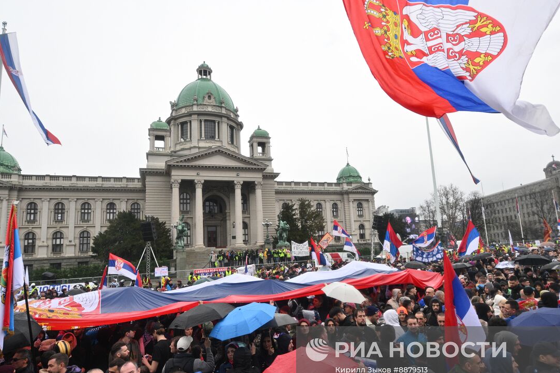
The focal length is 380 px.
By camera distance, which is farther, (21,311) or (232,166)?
(232,166)

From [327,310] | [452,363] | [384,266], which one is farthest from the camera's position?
[384,266]

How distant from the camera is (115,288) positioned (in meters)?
9.68

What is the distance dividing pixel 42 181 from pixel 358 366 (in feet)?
180

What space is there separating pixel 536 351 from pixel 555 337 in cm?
82

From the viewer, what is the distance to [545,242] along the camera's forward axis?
28710 millimetres

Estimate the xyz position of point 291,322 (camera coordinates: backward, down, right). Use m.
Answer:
(-6.56, 2.38, 0.21)

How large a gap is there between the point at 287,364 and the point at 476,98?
3621 millimetres

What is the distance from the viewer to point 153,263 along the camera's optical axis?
120 feet

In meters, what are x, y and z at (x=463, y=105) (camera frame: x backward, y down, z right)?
(-4.46, -0.96, 2.18)

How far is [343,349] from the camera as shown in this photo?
5.05 metres

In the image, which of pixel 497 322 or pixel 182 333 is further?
pixel 182 333

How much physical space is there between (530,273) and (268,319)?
10.5 metres

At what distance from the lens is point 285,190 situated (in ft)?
197

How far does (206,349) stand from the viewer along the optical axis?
21.1 ft

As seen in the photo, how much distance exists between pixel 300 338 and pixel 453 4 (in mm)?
5036

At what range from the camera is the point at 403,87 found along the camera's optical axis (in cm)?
497

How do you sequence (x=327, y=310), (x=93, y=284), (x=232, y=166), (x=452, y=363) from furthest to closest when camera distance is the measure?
(x=232, y=166) → (x=93, y=284) → (x=327, y=310) → (x=452, y=363)

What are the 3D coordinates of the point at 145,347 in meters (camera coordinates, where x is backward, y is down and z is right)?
(-7.86, 3.34, -2.76)

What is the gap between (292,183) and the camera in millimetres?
61579

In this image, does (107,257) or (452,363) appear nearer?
(452,363)

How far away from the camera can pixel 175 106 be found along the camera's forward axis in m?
57.5

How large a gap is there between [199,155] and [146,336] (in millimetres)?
39742
